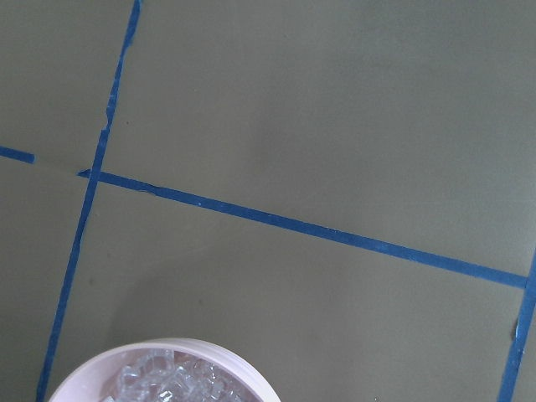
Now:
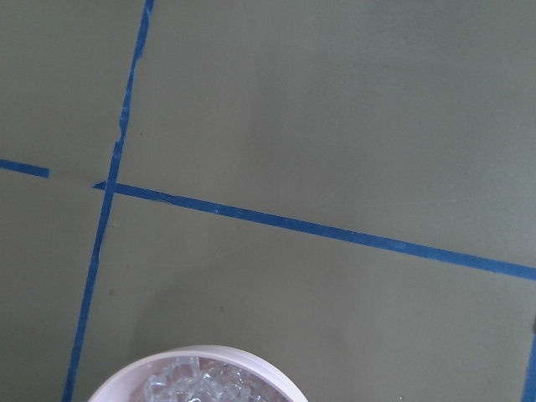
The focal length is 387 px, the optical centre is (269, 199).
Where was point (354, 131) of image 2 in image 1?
[341, 128]
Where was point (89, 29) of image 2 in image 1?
[79, 15]
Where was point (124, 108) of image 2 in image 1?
[111, 96]
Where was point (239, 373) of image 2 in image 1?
[212, 367]
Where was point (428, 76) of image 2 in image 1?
[418, 76]
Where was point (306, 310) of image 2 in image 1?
[285, 307]
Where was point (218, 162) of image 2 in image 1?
[203, 154]
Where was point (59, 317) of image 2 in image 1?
[37, 304]
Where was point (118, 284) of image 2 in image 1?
[98, 273]
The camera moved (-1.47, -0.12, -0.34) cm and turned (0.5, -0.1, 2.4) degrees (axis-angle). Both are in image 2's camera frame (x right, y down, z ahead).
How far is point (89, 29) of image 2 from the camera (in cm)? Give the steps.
Match in image 1: (79, 15)
Lens distortion: small
Without the rotation = (79, 15) rotated by (-0.5, 0.1, -2.4) degrees = (73, 27)
Shift in x = 73 - 89 = -16 px
Pixels from centre = 73 - 269 = -196 px
Depth = (focal length · move right - pixels from centre · move ahead) / shift = (387 · (-1.47) - (-196) · (-0.34)) / (-16) = (-568.89 - 66.64) / (-16) = -635.53 / (-16) = 39.7 cm
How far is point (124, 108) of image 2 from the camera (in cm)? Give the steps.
Match in image 1: (111, 96)
Lens distortion: small
Without the rotation = (111, 96) rotated by (-0.5, 0.1, -2.4) degrees = (108, 106)
Shift in x = 108 - 124 = -16 px
Pixels from centre = 108 - 269 = -161 px
Depth = (focal length · move right - pixels from centre · move ahead) / shift = (387 · (-1.47) - (-161) · (-0.34)) / (-16) = (-568.89 - 54.74) / (-16) = -623.63 / (-16) = 39.0 cm
